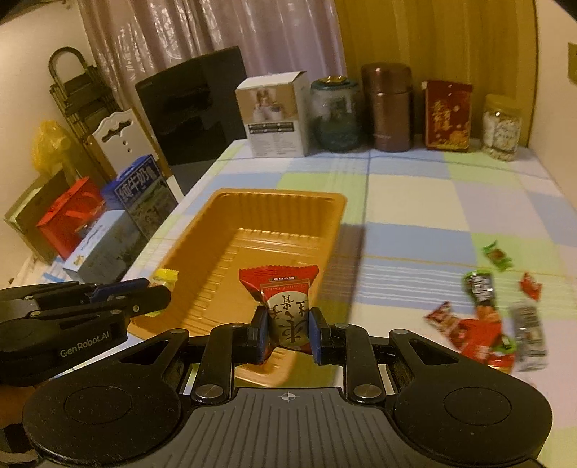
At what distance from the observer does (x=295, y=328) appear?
5.18 inches

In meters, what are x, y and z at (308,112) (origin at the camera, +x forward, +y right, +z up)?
(0.554, 0.046, 0.308)

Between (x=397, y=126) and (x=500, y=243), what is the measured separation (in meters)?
0.33

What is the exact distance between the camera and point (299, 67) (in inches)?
49.45

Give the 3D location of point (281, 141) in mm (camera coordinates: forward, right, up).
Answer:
(577, -16, 242)

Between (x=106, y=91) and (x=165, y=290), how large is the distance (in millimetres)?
2341

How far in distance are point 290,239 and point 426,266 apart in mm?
205

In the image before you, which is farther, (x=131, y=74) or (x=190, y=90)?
(x=131, y=74)

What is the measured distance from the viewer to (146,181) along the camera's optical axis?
855mm

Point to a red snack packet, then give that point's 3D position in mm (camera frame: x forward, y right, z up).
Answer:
[285, 292], at (135, -2, -22)

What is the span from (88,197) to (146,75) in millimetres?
1102

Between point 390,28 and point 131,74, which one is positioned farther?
point 131,74

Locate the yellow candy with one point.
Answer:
(164, 279)

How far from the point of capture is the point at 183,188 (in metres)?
1.05

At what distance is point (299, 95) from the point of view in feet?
1.64

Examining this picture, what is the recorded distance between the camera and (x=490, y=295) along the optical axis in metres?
0.25

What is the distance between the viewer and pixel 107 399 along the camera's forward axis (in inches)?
1.77

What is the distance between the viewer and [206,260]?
38.9 cm

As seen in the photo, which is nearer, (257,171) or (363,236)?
(363,236)
